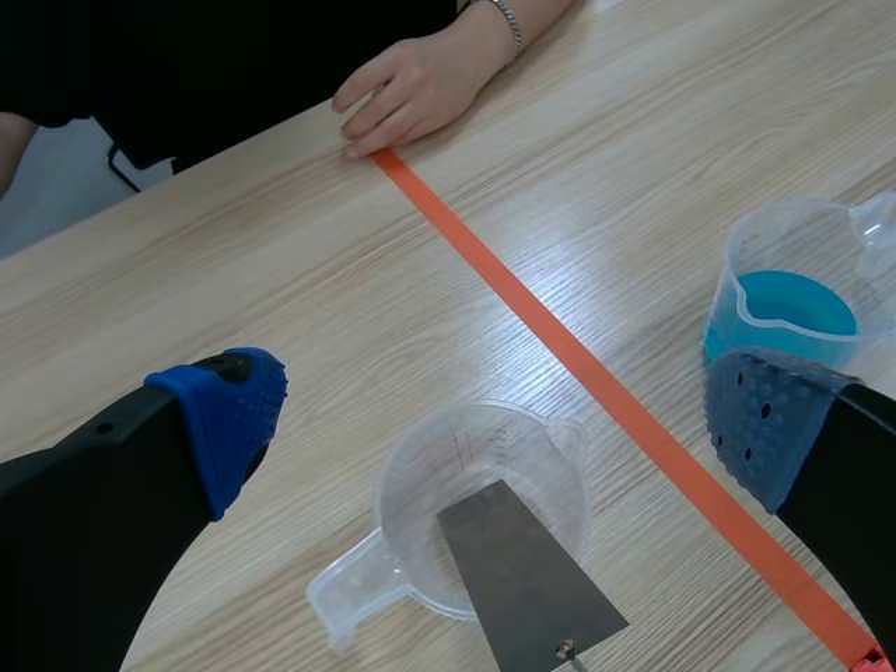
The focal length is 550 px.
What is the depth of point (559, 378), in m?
0.357
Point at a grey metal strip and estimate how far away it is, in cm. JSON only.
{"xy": [524, 576], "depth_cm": 21.7}
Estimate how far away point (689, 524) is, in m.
0.300
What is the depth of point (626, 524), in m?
0.304
